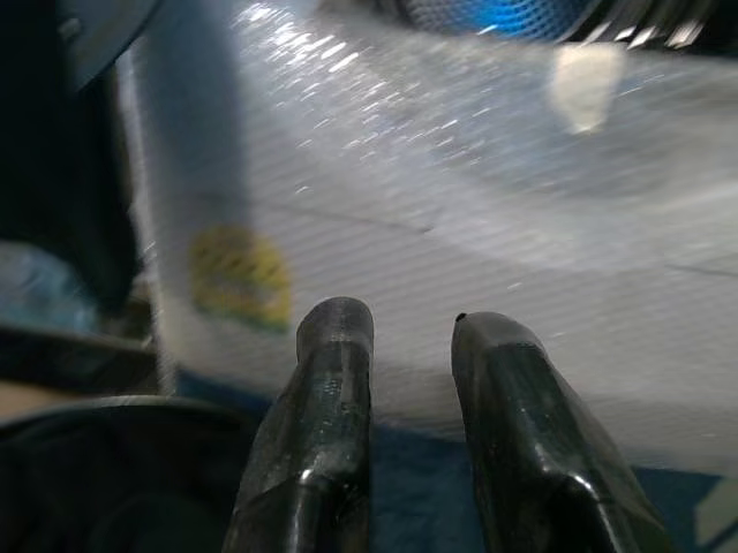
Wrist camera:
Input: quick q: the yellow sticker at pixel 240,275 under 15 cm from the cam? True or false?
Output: false
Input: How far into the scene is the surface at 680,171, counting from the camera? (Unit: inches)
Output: Maybe 10.4 in.
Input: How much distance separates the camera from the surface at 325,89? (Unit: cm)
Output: The depth is 27.3 cm.
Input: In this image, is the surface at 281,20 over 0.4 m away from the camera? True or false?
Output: false
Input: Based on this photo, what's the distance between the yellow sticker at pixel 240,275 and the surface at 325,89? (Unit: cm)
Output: Looks like 14.0 cm.
